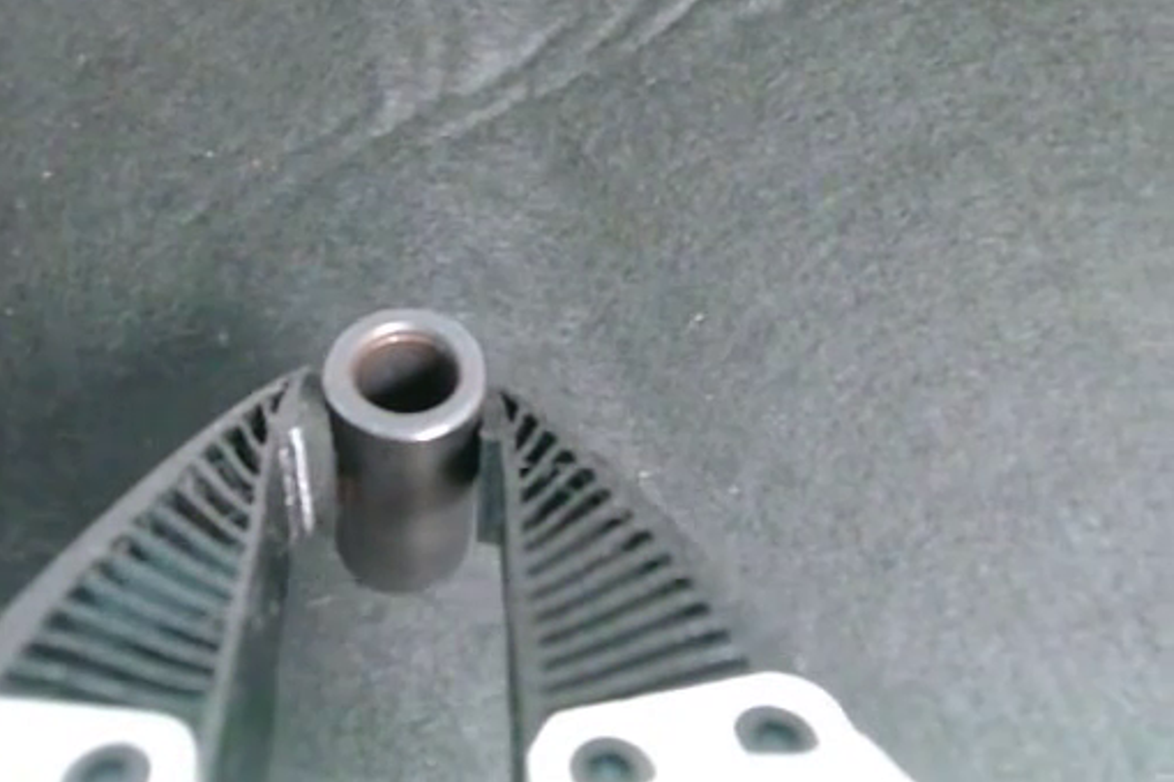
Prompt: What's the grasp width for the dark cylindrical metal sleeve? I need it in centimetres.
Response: 1.7

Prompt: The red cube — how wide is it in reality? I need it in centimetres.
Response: No red cube in this image.

